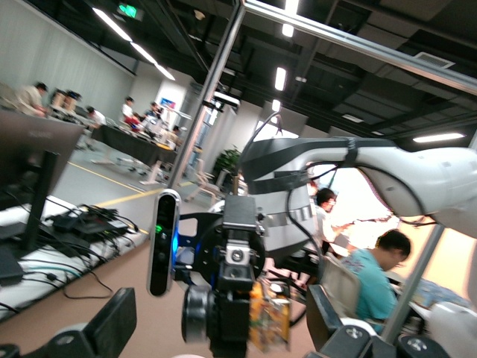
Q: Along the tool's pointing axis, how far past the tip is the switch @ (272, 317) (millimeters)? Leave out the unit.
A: 130
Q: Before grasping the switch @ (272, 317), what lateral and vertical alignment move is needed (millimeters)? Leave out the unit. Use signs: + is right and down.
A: 43, 91
